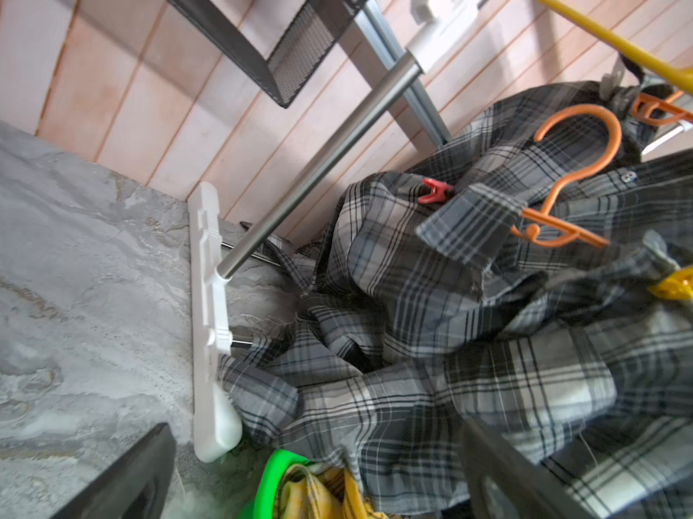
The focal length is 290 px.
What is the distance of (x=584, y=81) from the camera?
47.7 cm

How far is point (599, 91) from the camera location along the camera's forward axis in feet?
1.480

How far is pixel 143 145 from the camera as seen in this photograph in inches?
15.92

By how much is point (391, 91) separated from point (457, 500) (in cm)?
34.0

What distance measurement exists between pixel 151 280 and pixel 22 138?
0.220 meters

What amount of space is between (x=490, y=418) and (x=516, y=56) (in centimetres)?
55.2

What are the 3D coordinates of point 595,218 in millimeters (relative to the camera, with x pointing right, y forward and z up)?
(297, 385, 46)

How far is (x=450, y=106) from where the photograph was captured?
0.558m

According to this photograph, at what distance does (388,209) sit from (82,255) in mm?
361

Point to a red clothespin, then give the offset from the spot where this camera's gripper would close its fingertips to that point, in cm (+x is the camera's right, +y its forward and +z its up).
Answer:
(434, 190), offset (11.1, 26.5, 12.8)

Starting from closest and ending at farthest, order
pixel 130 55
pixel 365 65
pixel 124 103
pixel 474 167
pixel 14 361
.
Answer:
pixel 14 361 < pixel 130 55 < pixel 124 103 < pixel 365 65 < pixel 474 167

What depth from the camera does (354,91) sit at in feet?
1.561

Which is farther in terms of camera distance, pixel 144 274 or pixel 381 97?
pixel 144 274

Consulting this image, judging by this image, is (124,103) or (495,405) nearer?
(495,405)

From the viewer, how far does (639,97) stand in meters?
0.405

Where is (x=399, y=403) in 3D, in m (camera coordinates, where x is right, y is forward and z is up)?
(0.052, 0.299, -0.137)

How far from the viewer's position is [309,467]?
0.275 meters

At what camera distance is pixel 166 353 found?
0.313m
